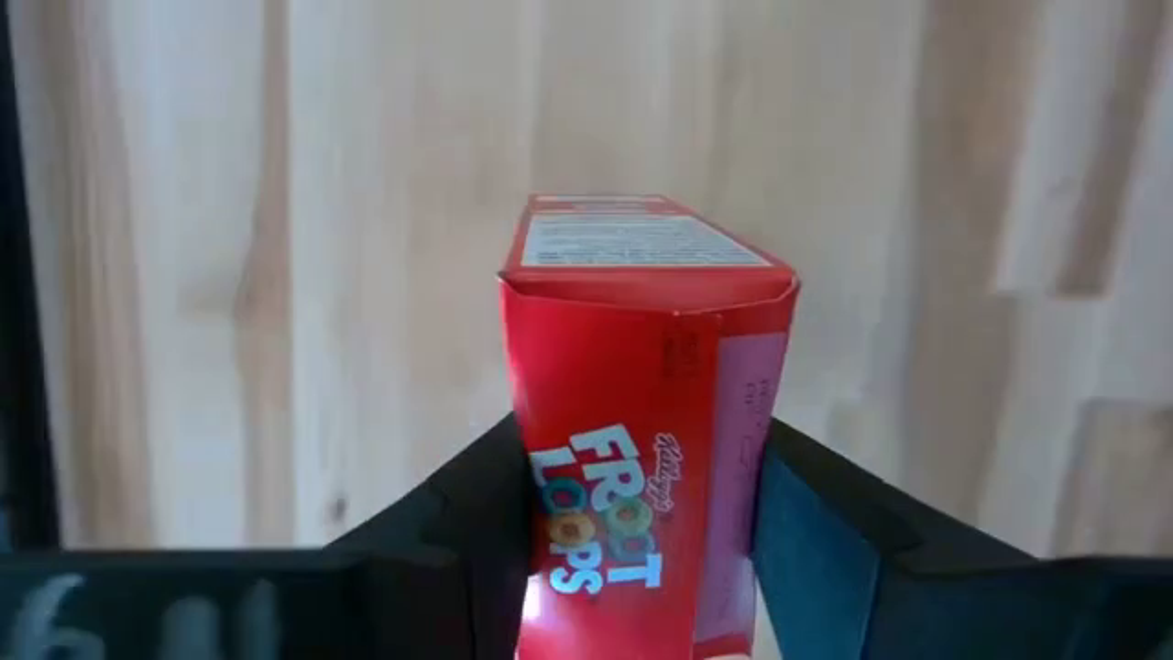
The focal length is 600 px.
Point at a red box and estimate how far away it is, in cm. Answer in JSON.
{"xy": [649, 305], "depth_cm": 7.6}
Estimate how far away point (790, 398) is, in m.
0.229
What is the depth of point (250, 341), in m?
0.223
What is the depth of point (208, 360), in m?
0.224
